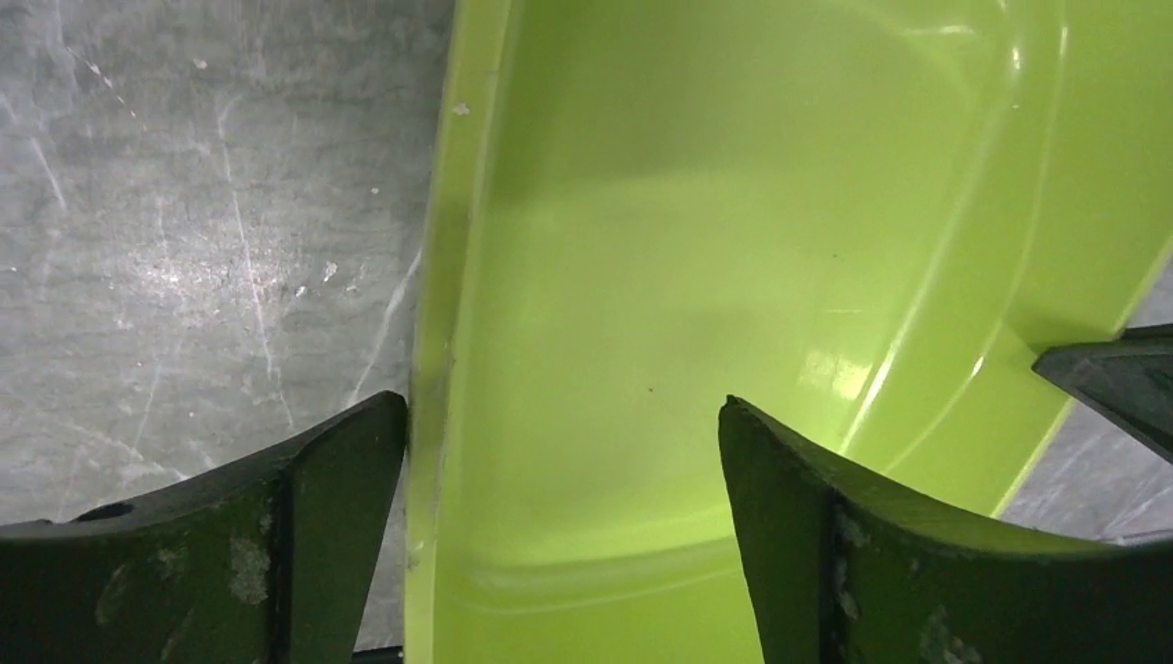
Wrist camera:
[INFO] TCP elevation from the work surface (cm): 10
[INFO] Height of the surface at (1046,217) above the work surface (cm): 4
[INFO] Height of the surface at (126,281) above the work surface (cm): 0
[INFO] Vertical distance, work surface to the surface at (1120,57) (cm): 4
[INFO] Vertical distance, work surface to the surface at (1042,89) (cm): 2
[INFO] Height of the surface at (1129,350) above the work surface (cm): 9
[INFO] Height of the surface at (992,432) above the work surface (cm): 6
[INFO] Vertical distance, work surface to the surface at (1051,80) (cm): 2
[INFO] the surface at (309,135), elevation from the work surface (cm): 0
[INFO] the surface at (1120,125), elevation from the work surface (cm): 5
